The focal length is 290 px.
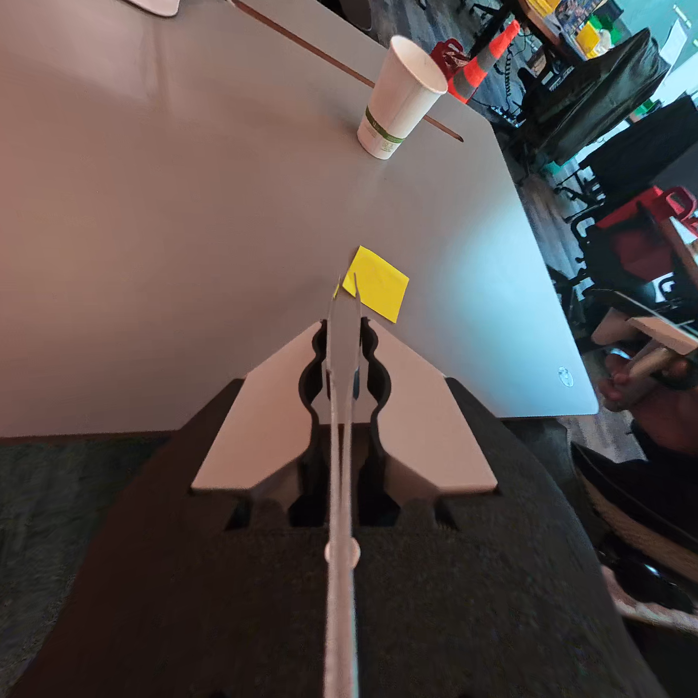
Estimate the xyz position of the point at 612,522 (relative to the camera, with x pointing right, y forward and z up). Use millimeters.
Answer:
(317, 353, -209)

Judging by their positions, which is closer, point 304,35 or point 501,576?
point 501,576

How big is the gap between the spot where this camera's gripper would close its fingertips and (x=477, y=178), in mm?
618

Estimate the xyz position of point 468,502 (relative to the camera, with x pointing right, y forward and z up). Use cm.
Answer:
(2.5, 6.1, -3.2)

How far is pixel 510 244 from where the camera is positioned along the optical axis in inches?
22.24

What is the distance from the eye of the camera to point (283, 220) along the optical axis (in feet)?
1.050

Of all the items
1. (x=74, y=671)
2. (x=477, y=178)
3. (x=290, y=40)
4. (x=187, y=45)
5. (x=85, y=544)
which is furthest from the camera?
(x=85, y=544)

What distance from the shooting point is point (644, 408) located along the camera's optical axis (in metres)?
0.359

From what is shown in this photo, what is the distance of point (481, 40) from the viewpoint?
7.198 feet

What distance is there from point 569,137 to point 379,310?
9.419 feet

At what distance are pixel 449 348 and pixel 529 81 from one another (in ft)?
10.074

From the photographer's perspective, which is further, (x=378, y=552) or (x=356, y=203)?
(x=356, y=203)

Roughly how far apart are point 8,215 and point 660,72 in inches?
128.07

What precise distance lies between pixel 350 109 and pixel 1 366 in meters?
0.528

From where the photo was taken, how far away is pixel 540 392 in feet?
1.445

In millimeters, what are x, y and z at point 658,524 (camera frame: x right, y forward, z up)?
(336, 317, -190)

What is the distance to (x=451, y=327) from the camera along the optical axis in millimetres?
394

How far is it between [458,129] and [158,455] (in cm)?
81.2

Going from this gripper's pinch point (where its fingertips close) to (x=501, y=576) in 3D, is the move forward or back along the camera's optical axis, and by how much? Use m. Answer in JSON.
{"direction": "back", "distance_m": 0.106}

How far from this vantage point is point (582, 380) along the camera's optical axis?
515 millimetres

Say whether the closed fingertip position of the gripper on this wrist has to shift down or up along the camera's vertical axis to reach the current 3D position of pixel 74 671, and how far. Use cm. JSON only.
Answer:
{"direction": "down", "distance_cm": 5.8}

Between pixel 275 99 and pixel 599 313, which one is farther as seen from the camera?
pixel 599 313

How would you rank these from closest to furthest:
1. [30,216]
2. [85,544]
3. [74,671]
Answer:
[74,671]
[30,216]
[85,544]

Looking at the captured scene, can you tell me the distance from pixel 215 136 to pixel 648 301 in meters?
2.179

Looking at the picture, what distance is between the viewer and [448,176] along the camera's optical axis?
1.774 feet

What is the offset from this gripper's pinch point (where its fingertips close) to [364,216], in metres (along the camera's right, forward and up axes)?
(0.020, 0.235, 0.161)

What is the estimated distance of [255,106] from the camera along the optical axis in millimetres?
362
